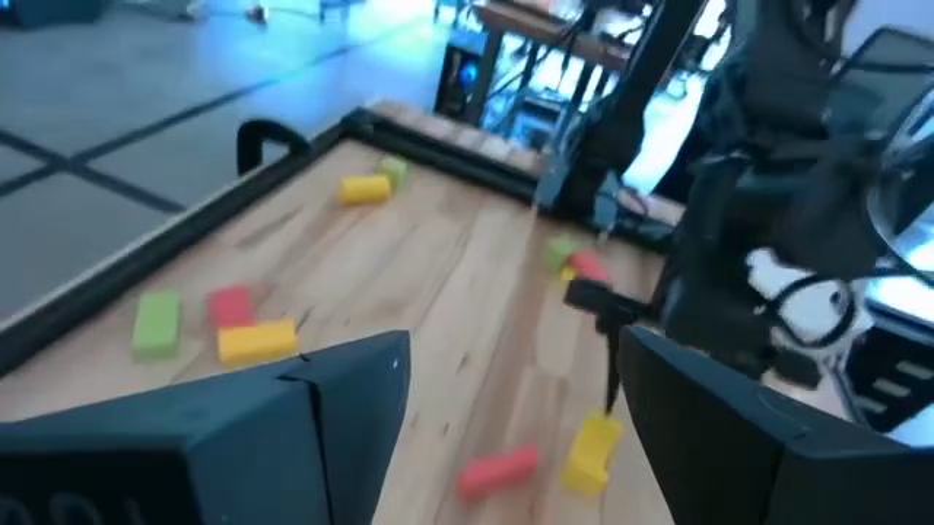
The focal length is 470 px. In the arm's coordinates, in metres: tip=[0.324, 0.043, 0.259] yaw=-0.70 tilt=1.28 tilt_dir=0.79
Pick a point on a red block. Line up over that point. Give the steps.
Red block: pixel (493, 473)
Where the gripper would land: below the picture
Offset right in the picture ~ 0.070 m
Offset up in the picture ~ 0.108 m
Picture right, in the arm's axes = (cos(yaw), sin(yaw)) = (cos(-0.70), sin(-0.70)) = (0.765, -0.644)
Picture up, in the arm's axes = (-sin(yaw), cos(yaw)) = (0.644, 0.765)
Move = offset right * picture right + offset up * picture up = 0.070 * (0.765, -0.644) + 0.108 * (0.644, 0.765) = (0.123, 0.038) m
New position = tip + move = (0.324, 0.043) + (0.123, 0.038) = (0.447, 0.081) m
Distance to move = sqrt(0.123**2 + 0.038**2) = 0.129 m
Lined up before moving (within 0.02 m)? 0.129 >= 0.02, so no
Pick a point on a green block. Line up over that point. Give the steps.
Green block: pixel (156, 312)
Where the gripper would land: below the picture
Offset right in the picture ~ -0.218 m
Offset up in the picture ~ 0.212 m
Picture right, in the arm's axes = (cos(yaw), sin(yaw)) = (cos(-0.70), sin(-0.70)) = (0.765, -0.644)
Picture up, in the arm's axes = (-sin(yaw), cos(yaw)) = (0.644, 0.765)
Move = offset right * picture right + offset up * picture up = -0.218 * (0.765, -0.644) + 0.212 * (0.644, 0.765) = (-0.030, 0.303) m
New position = tip + move = (0.324, 0.043) + (-0.030, 0.303) = (0.294, 0.346) m
Distance to move = sqrt((-0.030)**2 + 0.303**2) = 0.304 m
Lined up before moving (within 0.02 m)? 0.304 >= 0.02, so no
